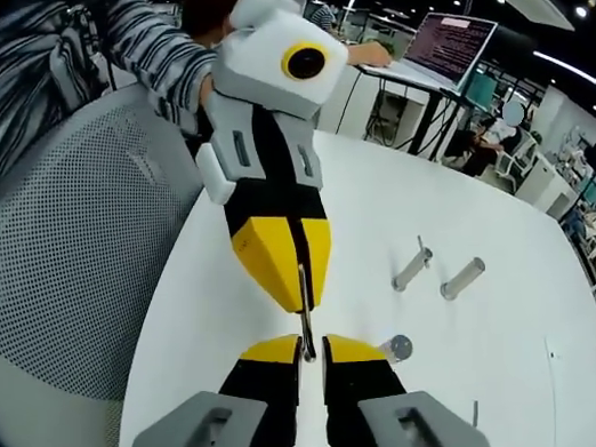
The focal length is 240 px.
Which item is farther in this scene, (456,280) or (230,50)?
(456,280)

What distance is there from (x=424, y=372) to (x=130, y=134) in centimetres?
39.2

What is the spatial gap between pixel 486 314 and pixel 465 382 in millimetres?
110

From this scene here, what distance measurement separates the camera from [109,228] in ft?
0.589

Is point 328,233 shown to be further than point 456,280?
No

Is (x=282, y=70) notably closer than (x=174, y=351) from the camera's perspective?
Yes

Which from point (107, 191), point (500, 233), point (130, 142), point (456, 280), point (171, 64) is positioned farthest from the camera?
point (500, 233)

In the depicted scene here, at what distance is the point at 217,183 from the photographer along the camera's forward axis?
11.3 cm

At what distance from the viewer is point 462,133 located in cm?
176.3

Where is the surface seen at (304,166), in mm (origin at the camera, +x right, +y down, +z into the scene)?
(4, -36, 151)

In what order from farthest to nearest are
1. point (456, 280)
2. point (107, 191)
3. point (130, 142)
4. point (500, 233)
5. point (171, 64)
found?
point (500, 233) → point (456, 280) → point (130, 142) → point (107, 191) → point (171, 64)

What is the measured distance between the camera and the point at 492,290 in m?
0.267

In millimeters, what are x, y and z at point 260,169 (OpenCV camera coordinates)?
(-19, -28, 124)

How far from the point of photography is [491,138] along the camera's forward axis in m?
1.706

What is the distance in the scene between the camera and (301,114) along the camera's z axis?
16.2cm

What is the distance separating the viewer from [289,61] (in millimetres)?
115

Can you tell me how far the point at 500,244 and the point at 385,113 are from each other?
2.398 meters

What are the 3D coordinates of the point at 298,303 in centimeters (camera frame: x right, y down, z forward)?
(0.0, 3.7, 10.9)

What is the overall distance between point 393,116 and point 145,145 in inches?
102.91

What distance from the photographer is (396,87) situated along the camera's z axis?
1.611 meters

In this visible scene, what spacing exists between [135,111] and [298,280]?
0.256 m

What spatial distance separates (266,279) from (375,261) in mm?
193

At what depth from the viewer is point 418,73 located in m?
0.497
